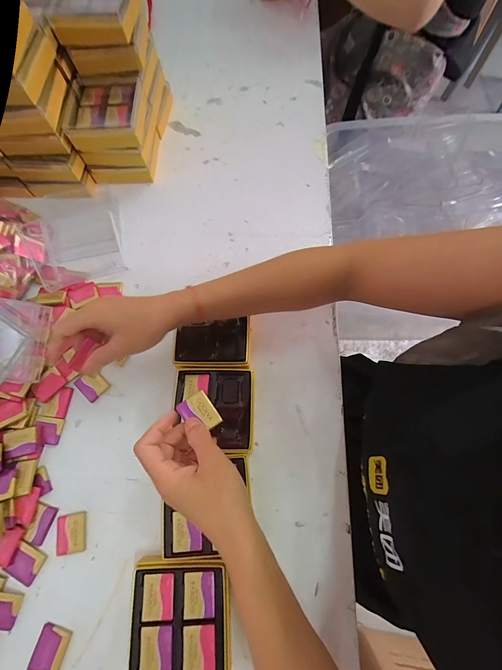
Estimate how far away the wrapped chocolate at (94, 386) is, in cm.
39.8
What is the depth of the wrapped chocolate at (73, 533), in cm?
34.5
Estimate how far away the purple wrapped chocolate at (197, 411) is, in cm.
30.4
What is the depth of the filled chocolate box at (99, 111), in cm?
44.8
